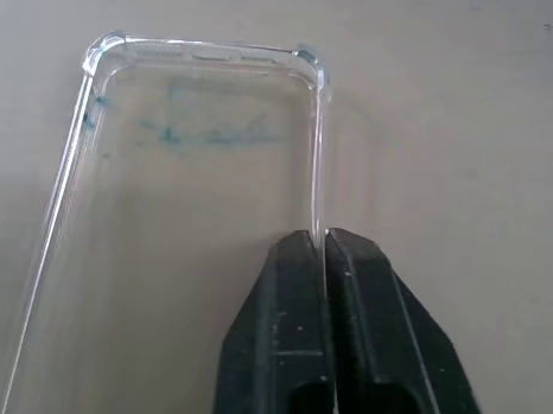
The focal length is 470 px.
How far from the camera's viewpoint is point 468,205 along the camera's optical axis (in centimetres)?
10.8

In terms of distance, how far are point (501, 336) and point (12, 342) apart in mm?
102

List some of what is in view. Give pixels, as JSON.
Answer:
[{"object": "clear plastic phone case", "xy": [191, 255]}]

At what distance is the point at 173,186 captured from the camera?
109 millimetres

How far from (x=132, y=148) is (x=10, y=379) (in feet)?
0.183

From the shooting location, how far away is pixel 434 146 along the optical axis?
0.112 metres

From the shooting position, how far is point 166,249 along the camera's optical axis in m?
0.103

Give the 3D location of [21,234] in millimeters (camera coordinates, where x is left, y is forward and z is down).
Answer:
(57, 102, 6)

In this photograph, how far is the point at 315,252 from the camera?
0.275ft

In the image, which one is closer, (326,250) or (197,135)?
(326,250)

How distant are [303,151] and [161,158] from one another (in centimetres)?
3.4

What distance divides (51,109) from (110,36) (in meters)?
0.025

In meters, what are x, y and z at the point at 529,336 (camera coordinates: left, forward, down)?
(-0.053, 0.098, 0.027)

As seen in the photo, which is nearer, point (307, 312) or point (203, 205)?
point (307, 312)

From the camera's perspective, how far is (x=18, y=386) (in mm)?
91

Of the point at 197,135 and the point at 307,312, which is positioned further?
the point at 197,135

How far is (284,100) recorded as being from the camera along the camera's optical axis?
0.117 meters

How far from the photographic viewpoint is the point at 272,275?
2.95 inches
